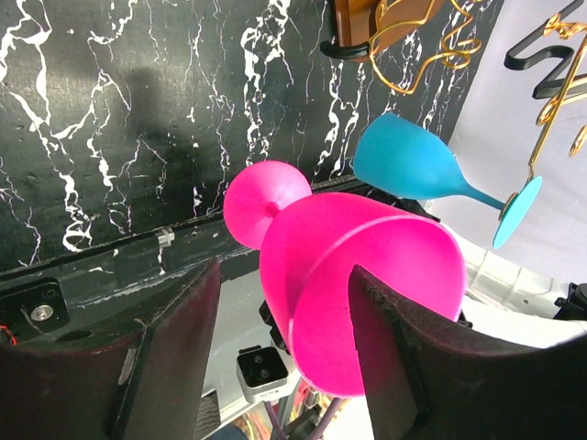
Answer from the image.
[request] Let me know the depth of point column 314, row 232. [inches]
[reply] 5.7 inches
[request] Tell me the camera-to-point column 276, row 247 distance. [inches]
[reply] 6.4 inches
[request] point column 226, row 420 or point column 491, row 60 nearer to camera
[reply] Point column 491, row 60
